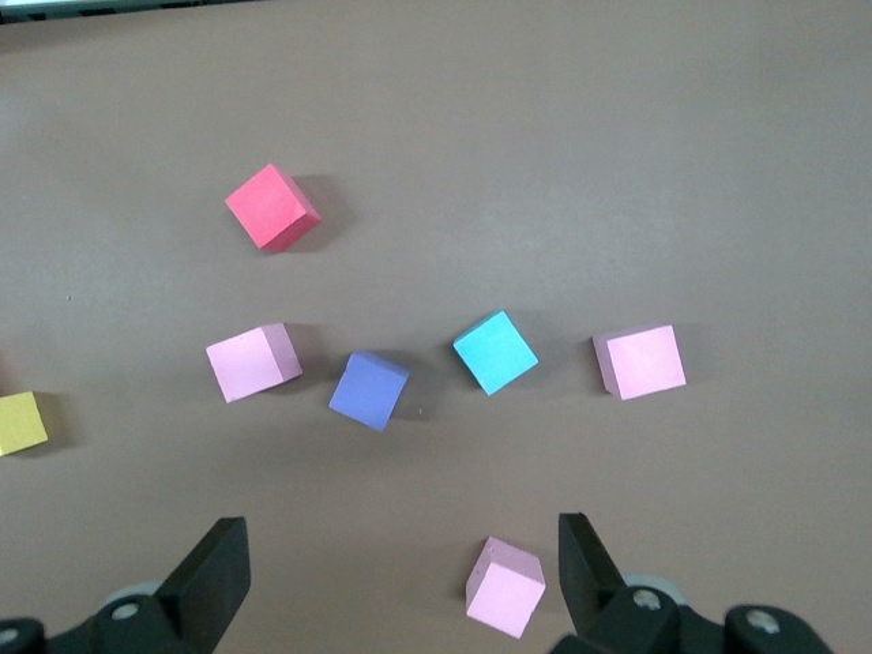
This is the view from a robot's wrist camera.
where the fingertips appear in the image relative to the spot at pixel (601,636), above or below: above
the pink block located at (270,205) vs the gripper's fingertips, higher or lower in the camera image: higher
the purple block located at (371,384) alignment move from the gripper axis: 2.0 in left and 1.4 in down
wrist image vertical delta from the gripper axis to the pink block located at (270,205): 5.5 in up
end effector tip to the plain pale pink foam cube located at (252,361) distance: 15.6 in
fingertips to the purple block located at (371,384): 14.0 in
